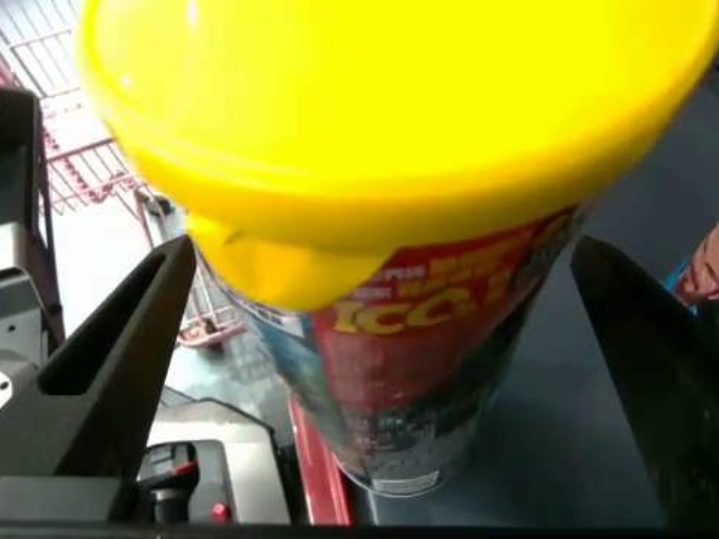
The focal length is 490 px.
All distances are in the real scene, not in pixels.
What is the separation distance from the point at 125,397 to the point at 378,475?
10.1cm

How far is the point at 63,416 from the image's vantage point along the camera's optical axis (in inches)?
2.81

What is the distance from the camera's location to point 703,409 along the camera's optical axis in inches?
3.15

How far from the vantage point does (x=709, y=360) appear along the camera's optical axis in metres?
0.086

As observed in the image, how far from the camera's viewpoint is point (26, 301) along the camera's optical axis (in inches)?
16.15

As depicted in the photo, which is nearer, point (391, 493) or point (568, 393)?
point (391, 493)

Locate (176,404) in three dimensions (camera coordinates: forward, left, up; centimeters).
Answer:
(100.8, 38.5, -28.5)

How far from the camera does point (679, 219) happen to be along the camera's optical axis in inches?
11.26

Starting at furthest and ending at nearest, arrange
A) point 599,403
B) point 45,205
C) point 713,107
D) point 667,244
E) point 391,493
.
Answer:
point 45,205, point 713,107, point 667,244, point 599,403, point 391,493

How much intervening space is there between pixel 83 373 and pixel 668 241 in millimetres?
297

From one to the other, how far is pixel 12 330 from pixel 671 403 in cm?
47.4

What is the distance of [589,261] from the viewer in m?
0.114

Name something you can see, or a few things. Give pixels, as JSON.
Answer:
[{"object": "can", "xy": [406, 313]}]

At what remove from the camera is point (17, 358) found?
384mm

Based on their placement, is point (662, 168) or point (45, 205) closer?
point (662, 168)

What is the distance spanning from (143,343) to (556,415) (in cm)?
19.5

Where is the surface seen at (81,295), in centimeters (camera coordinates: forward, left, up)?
(134.9, 78.7, -7.5)

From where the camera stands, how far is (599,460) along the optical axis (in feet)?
0.706
